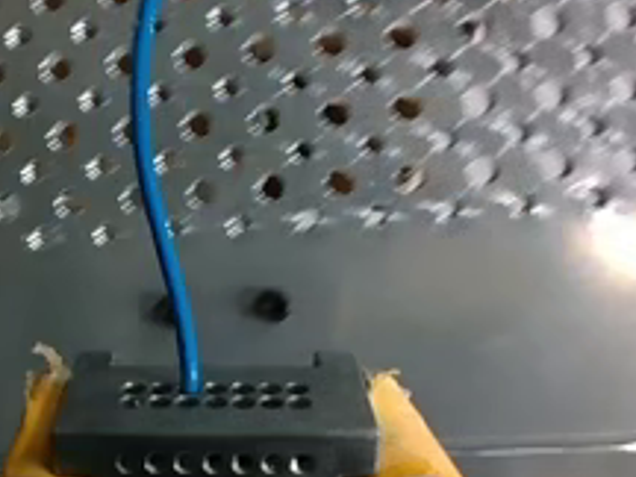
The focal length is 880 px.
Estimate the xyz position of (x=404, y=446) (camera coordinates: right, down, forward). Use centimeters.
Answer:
(1.2, 2.8, 12.2)

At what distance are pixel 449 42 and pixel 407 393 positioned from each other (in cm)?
10.0

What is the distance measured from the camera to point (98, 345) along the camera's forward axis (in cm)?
25.9

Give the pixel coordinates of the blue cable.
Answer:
(145, 172)

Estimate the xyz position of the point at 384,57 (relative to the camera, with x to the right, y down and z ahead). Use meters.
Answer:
(0.018, -0.051, 0.259)

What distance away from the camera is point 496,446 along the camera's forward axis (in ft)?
0.866

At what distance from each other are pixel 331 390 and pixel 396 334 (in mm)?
138

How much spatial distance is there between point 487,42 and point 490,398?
0.101 metres

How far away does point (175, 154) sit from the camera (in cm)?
25.8

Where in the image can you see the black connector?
[213,419]

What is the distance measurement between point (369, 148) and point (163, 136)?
6.0 centimetres

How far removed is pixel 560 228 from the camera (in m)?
0.262

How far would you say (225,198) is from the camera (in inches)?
10.19

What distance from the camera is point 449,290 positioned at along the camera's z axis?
262 mm

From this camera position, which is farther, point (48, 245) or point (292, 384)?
point (48, 245)

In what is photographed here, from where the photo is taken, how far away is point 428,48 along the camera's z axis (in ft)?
0.850

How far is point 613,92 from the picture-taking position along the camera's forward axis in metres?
0.261

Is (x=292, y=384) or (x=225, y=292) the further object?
(x=225, y=292)
